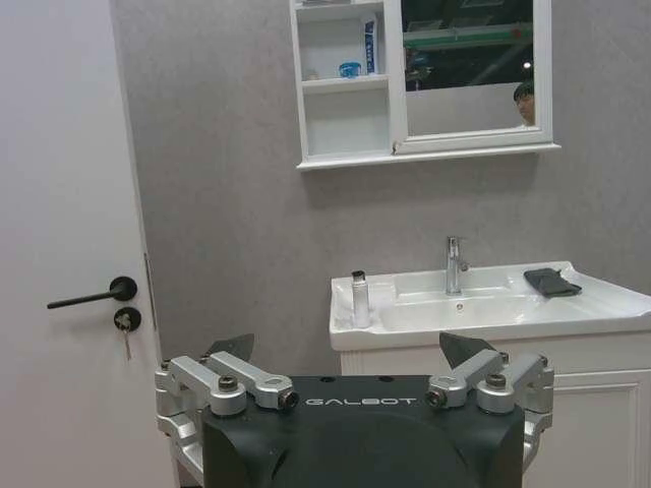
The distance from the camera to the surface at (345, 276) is 1.29 metres.
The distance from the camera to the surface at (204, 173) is 1.26 metres.
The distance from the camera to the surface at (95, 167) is 0.75 metres.
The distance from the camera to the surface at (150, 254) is 1.27 metres.
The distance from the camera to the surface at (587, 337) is 0.86 metres.
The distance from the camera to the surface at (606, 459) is 0.91 metres.
